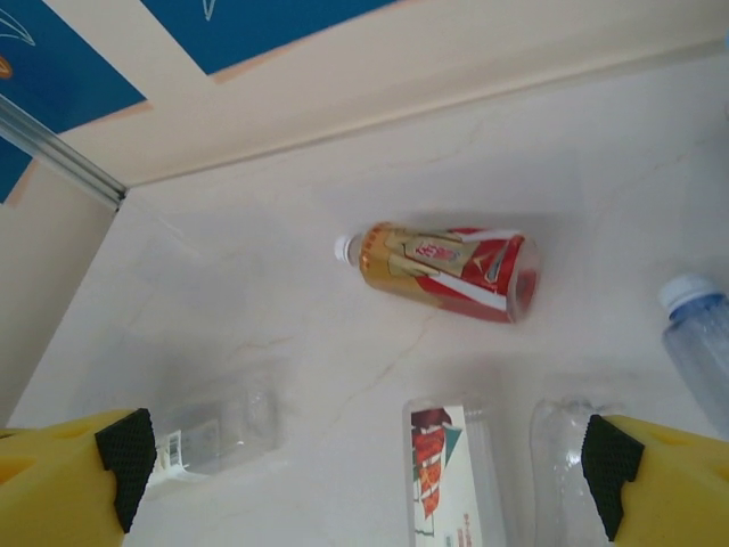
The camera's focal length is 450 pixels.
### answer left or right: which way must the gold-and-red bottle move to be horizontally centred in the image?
left

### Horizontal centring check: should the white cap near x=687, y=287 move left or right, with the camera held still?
left

